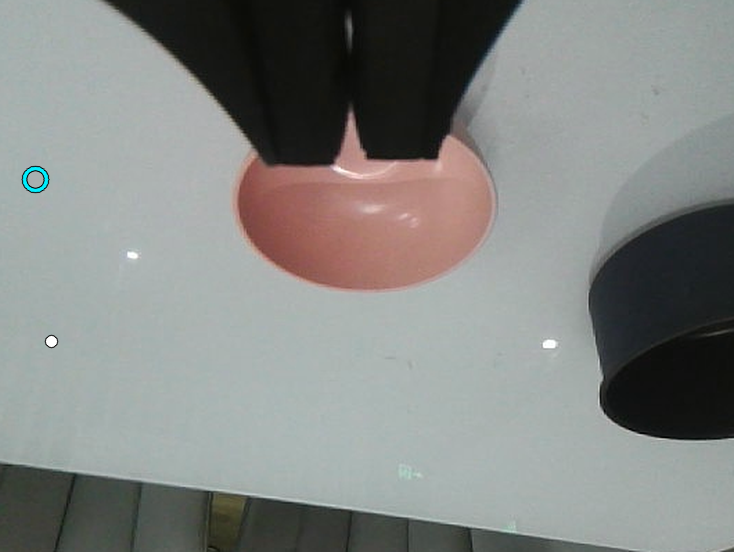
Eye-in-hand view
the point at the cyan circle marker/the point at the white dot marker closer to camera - the point at the cyan circle marker
